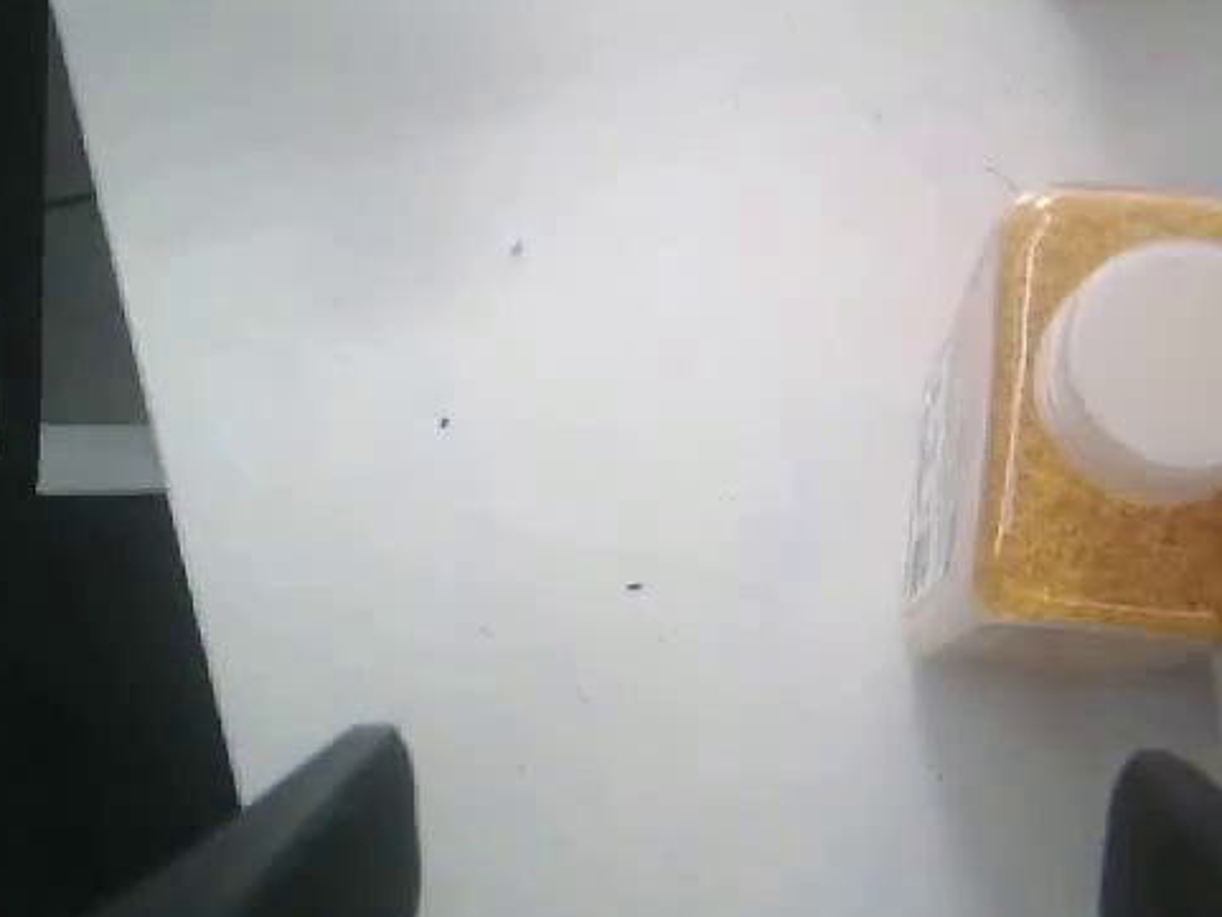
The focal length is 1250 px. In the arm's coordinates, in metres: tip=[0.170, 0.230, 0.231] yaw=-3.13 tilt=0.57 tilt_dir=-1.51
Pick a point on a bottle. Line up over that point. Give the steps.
Bottle: pixel (1111, 430)
Where the gripper would land: (781, 816)
Gap right in the picture ≈ 0.055 m
Gap up in the picture ≈ 0.065 m
Picture right, in the arm's axes = (cos(yaw), sin(yaw)) = (cos(-3.13), sin(-3.13)) = (-1.000, -0.012)
Picture up, in the arm's axes = (-sin(yaw), cos(yaw)) = (0.012, -1.000)
Move = gap right * picture right + gap up * picture up = 0.055 * (-1.000, -0.012) + 0.065 * (0.012, -1.000) = (-0.054, -0.066) m
Goal = tip + move = (0.170, 0.230) + (-0.054, -0.066) = (0.116, 0.164) m
Length of the move = sqrt((-0.054)^2 + (-0.066)^2) = 0.085 m
Lined up before the move (within 0.02 m)? 0.085 >= 0.02, so no
